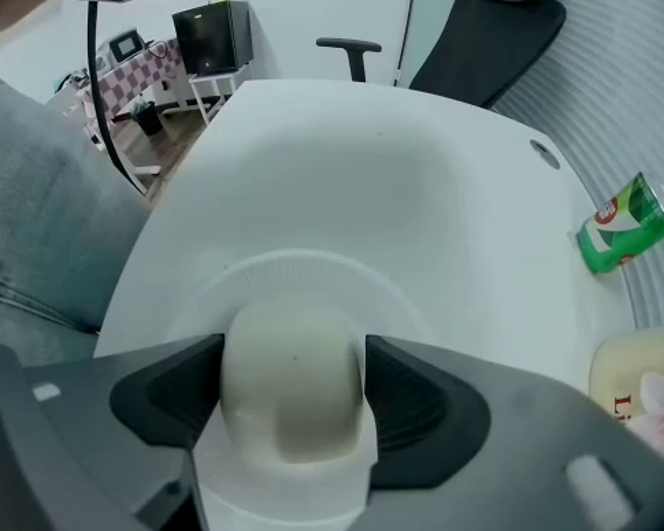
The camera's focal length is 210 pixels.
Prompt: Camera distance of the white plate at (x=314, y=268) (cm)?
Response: about 12.4 cm

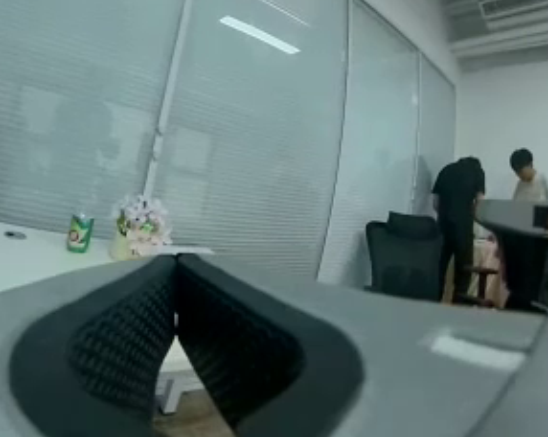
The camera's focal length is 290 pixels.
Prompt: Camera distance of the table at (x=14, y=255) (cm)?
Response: about 52.8 cm

